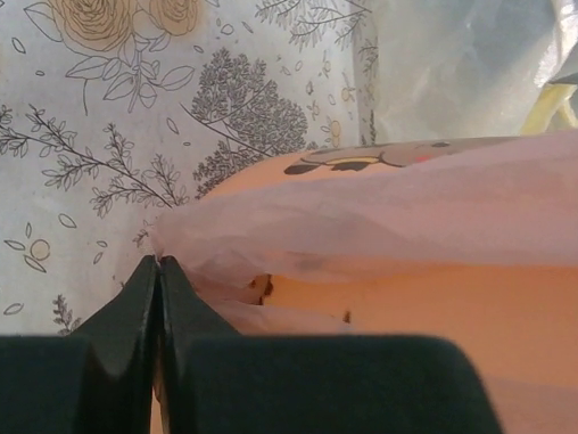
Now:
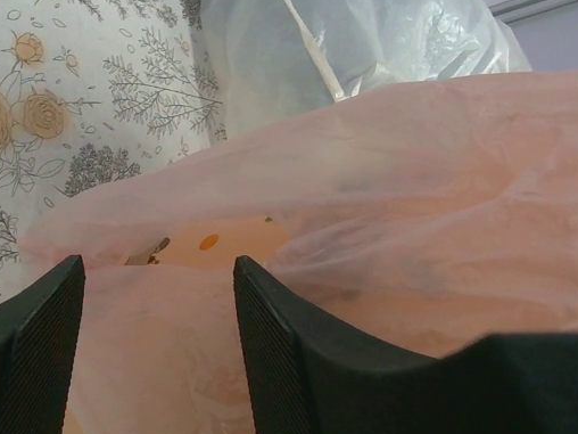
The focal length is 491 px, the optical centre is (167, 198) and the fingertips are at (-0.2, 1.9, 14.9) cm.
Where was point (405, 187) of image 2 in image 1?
out of view
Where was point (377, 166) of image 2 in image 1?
out of view
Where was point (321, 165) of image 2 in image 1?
out of view
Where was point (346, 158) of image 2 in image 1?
out of view
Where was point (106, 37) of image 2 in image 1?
out of view
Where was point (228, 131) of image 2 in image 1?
[380, 50]
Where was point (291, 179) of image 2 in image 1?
out of view
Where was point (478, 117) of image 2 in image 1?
out of view
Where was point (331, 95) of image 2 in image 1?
[554, 10]
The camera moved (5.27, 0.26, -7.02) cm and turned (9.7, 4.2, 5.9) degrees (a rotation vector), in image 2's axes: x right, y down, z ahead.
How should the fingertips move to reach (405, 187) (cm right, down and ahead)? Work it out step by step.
Same point in image 1: out of view, so can't triangulate
Depth ≈ 13.5 cm
Right of the camera = (x - centre x) · depth / focal length = (405 - 167) · 13.5 / 491 = 6.5 cm
Down from the camera = (y - centre y) · depth / focal length = (187 - 198) · 13.5 / 491 = -0.3 cm
Offset = (right, down, depth) - fingertips = (6.5, -0.3, 13.5) - (-0.2, 1.9, 14.9) = (6.7, -2.2, -1.4) cm
Would the fingertips close on that exact spot? no
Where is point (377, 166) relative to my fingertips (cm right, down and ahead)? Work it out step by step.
Same point in image 1: out of view, so can't triangulate
Depth ≈ 14.1 cm
Right of the camera = (x - centre x) · depth / focal length = (377 - 167) · 14.1 / 491 = 6.0 cm
Down from the camera = (y - centre y) · depth / focal length = (166 - 198) · 14.1 / 491 = -0.9 cm
Offset = (right, down, depth) - fingertips = (6.0, -0.9, 14.1) - (-0.2, 1.9, 14.9) = (6.2, -2.8, -0.8) cm
Would the fingertips close on that exact spot? no
